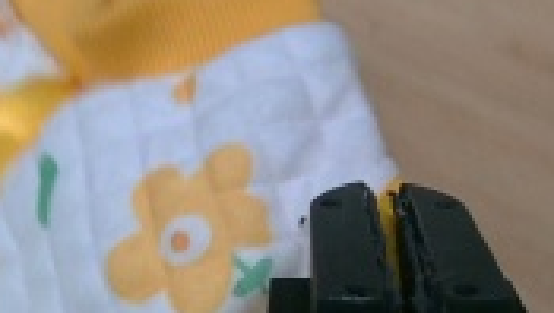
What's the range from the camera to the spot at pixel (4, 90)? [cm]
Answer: 16.8 cm.
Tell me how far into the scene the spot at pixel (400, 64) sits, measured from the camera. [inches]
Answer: 7.2 in.
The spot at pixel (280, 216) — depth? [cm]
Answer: 11.6 cm.
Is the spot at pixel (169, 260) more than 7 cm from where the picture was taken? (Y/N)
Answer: Y.
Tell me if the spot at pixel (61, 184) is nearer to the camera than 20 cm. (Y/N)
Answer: Y.
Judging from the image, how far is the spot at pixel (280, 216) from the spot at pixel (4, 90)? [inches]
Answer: 3.4 in.
